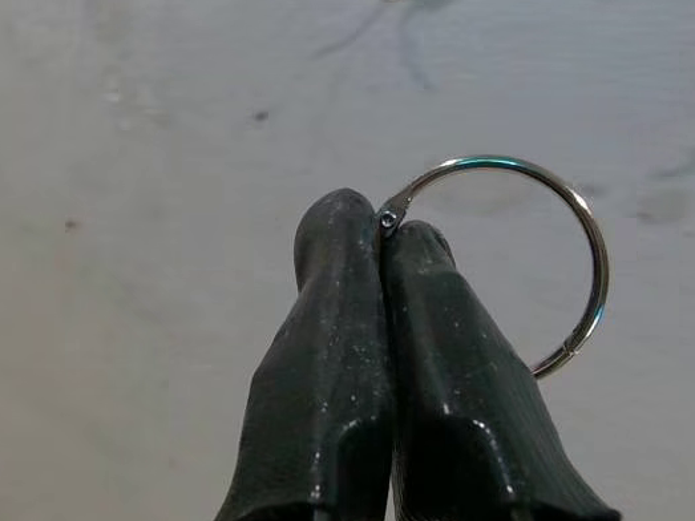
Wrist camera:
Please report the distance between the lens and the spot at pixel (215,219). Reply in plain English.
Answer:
Its depth is about 448 mm.
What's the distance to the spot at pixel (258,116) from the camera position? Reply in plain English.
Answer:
Depth: 405 mm.
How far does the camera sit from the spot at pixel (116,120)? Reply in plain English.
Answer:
Around 461 mm.
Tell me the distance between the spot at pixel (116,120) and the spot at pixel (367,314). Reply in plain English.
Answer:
Estimated: 460 mm.
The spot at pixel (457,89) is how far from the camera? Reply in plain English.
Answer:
About 343 mm from the camera.
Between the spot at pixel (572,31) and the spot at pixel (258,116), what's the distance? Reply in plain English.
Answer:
Just about 221 mm.
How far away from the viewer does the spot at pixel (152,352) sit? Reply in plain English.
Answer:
It's 526 mm away.
